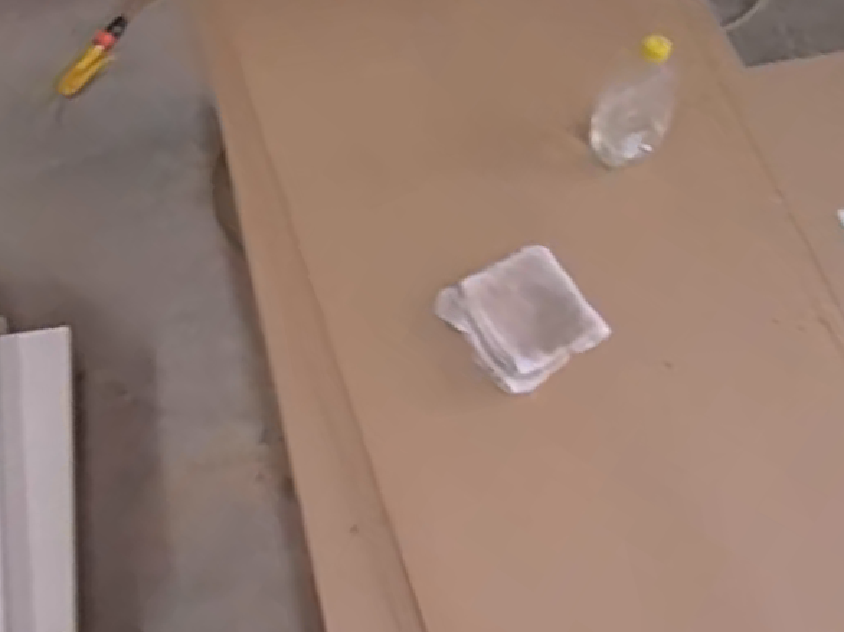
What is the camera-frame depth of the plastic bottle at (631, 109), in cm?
107.5
